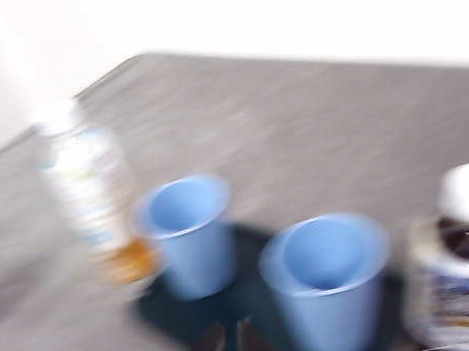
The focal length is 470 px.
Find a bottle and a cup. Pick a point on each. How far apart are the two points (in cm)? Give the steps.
Bottle: at (83, 166), depth ≈ 45.6 cm
Cup: at (322, 264), depth ≈ 41.3 cm
Gap in the image plane ≈ 24.3 cm
Depth gap = 45.6 - 41.3 = 4.3 cm
Distance = sqrt(gap in the image plane^2 + depth gap^2) = sqrt(24.3^2 + 4.3^2) = 24.7 cm
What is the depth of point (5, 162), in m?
0.83
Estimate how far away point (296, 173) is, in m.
0.61
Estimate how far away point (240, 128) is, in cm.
72.1
